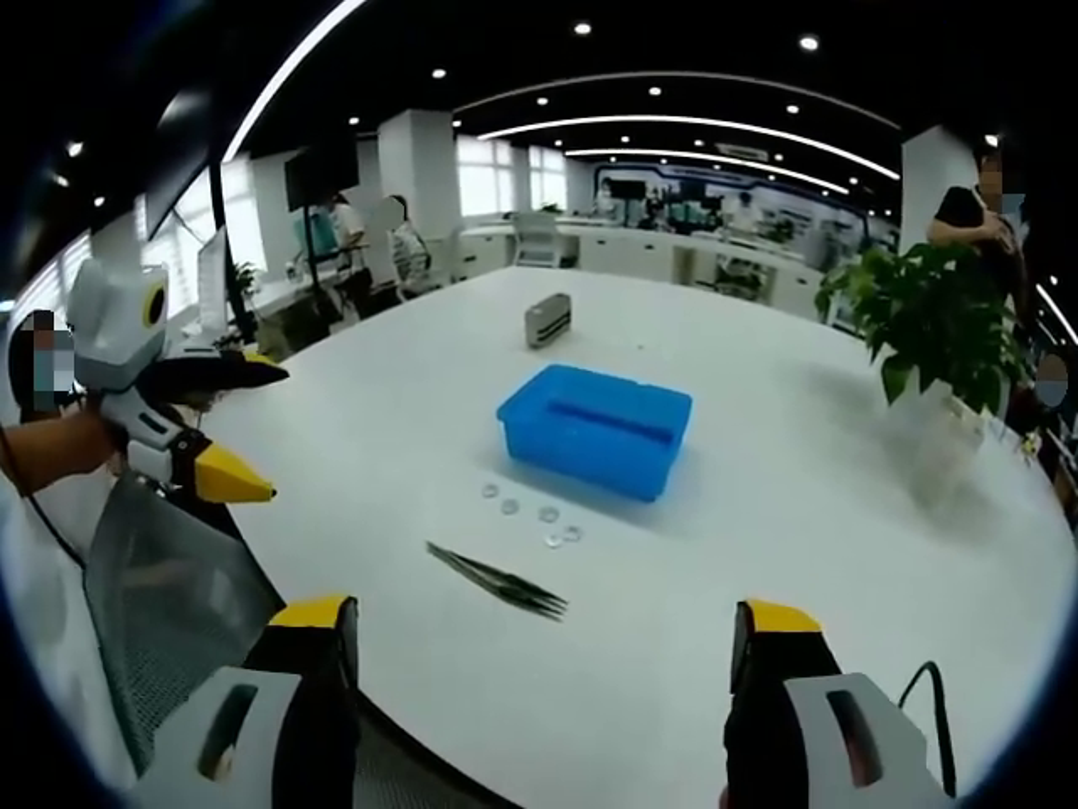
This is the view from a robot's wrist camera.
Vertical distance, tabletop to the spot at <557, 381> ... 3.7cm.
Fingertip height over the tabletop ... 10.8cm.
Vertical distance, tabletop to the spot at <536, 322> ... 4.8cm.
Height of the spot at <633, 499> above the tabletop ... 0.0cm.
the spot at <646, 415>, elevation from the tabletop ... 2.0cm.
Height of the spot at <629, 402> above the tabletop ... 3.0cm.
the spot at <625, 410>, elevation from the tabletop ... 1.9cm.
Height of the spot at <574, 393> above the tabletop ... 2.4cm.
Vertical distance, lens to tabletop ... 23.2cm.
